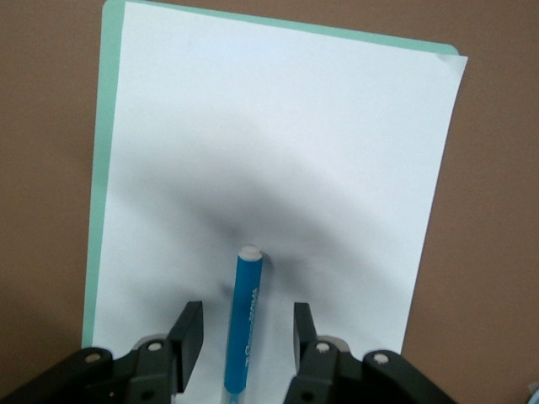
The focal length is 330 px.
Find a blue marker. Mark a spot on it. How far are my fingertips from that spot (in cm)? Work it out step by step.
Where the fingertips would meet: at (250, 322), depth: about 16.4 cm
Blue marker: at (249, 257), depth: about 20.6 cm
Ahead = object depth - fingertip depth = 20.6 - 16.4 = 4.2 cm
Right of the fingertips: about -0.3 cm
Down from the fingertips: about -2.6 cm
Straight-line distance = sqrt(ahead^2 + right^2 + down^2) = sqrt(4.2^2 + (-0.3)^2 + (-2.6)^2) = 4.9 cm
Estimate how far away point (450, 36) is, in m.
0.20
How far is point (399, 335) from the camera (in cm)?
22.3
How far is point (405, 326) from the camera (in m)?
0.22
